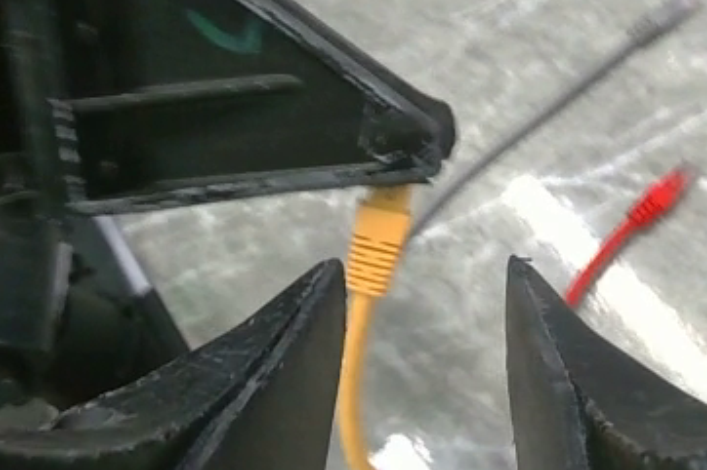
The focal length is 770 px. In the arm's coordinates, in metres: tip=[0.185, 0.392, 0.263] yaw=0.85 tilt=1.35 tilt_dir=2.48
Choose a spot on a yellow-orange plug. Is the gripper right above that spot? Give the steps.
Yellow-orange plug: pixel (381, 235)
Spot straight below the gripper: (593, 453)
Error right in the picture ≈ -0.018 m
Error up in the picture ≈ 0.022 m
Picture right, in the arm's axes = (cos(yaw), sin(yaw)) = (cos(0.85), sin(0.85)) = (0.660, 0.751)
Picture up, in the arm's axes = (-sin(yaw), cos(yaw)) = (-0.751, 0.660)
Move = error right * picture right + error up * picture up = -0.018 * (0.660, 0.751) + 0.022 * (-0.751, 0.660) = (-0.028, 0.001) m
New position = tip + move = (0.185, 0.392) + (-0.028, 0.001) = (0.157, 0.393) m
Length of the move = sqrt((-0.028)^2 + 0.001^2) = 0.028 m
Lined up (within 0.02 m)? 0.028 >= 0.02, so no
